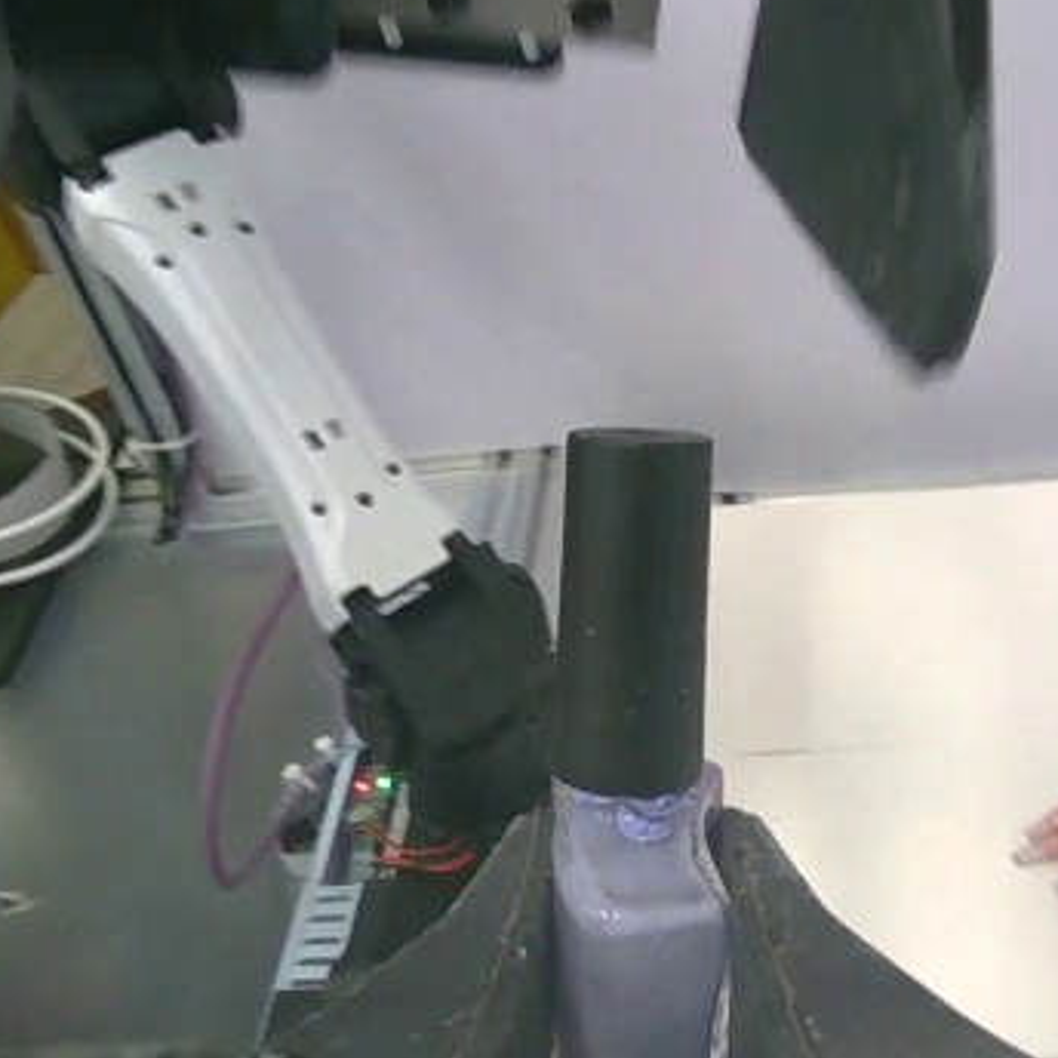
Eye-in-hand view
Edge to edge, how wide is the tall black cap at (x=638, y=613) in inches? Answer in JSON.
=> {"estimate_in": 0.5}
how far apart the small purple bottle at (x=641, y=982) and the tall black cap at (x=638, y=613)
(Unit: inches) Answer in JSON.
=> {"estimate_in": 1.4}
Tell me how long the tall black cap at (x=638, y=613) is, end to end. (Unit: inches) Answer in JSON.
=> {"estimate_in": 1.3}
